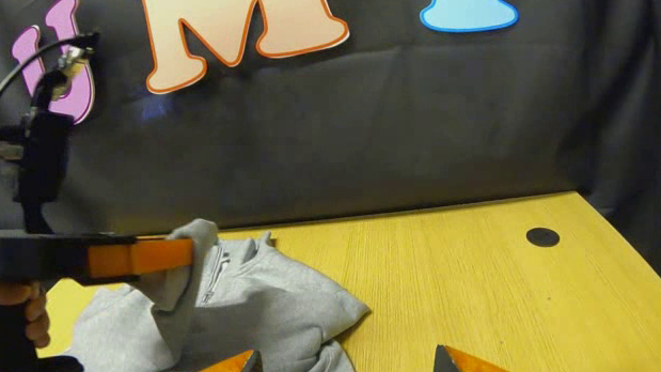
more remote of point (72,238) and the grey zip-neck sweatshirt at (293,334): The grey zip-neck sweatshirt at (293,334)
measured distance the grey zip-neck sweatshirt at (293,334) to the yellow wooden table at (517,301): 27 cm
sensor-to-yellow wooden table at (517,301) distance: 35 cm
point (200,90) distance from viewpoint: 56 cm
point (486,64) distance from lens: 51 cm
